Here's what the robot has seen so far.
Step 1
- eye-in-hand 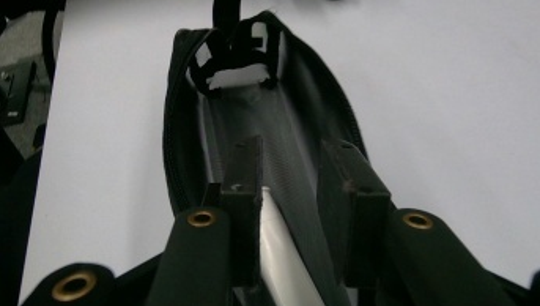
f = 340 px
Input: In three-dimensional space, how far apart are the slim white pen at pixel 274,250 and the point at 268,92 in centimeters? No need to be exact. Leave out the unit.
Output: 12
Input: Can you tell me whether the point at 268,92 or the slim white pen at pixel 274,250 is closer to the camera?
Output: slim white pen at pixel 274,250
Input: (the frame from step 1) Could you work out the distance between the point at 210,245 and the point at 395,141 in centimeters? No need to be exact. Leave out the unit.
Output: 18
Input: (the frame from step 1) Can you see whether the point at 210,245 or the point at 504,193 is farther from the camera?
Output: point at 504,193
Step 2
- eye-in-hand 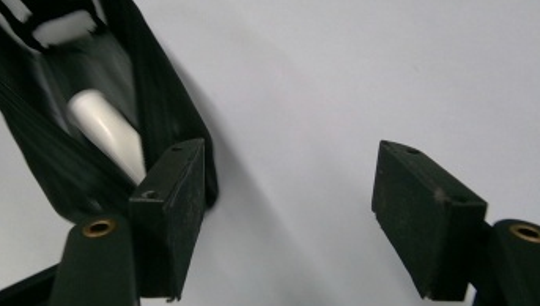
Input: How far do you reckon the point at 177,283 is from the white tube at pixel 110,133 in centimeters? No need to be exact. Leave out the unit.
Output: 15
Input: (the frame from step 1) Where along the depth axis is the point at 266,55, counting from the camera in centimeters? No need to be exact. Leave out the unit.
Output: 23
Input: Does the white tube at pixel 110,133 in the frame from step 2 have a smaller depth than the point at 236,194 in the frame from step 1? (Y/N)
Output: N
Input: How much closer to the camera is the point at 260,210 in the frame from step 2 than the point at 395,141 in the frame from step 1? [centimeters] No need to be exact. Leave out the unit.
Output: 4
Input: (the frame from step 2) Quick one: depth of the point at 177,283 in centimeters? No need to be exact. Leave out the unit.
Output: 7
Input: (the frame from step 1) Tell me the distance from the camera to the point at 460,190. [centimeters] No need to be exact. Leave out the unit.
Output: 20
